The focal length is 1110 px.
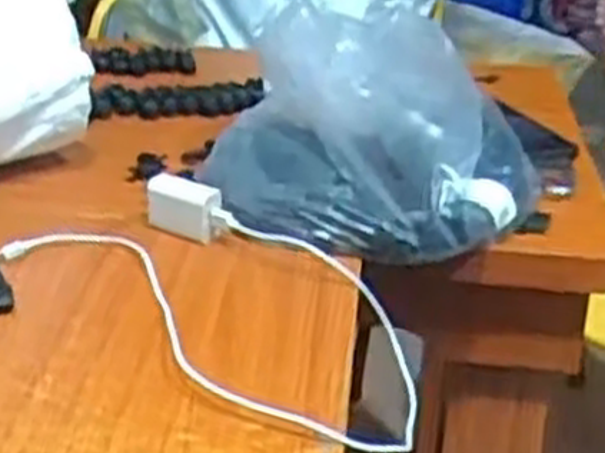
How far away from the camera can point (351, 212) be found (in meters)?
0.812

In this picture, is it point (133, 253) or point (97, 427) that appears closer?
point (97, 427)

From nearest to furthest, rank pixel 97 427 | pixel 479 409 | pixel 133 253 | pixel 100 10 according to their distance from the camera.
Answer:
pixel 97 427 < pixel 133 253 < pixel 479 409 < pixel 100 10

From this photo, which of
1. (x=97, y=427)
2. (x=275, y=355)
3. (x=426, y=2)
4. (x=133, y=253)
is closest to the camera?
(x=97, y=427)

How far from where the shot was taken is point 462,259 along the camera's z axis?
2.718 feet

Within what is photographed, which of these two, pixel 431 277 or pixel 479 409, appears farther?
pixel 479 409

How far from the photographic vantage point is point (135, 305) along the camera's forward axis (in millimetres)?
737

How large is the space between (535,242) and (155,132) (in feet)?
1.242

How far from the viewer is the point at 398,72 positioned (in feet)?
2.805

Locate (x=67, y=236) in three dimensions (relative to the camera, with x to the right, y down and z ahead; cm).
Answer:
(-17.4, 0.8, 81.6)

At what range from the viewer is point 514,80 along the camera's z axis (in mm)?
1265

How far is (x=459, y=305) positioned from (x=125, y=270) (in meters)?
0.264

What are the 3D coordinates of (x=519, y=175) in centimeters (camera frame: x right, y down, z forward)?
(17.4, -4.2, 90.4)

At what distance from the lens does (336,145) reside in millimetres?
853

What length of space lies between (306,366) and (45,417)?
16.6 centimetres

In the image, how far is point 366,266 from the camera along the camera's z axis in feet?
2.732

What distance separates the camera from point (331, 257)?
795 millimetres

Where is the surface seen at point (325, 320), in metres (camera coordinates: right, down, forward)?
(0.015, 0.062, 0.738)

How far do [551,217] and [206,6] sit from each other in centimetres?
77.7

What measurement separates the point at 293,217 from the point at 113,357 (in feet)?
0.639

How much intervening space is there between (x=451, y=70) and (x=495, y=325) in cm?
20.3

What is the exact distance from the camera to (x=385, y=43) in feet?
2.753

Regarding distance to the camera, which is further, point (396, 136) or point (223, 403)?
point (396, 136)
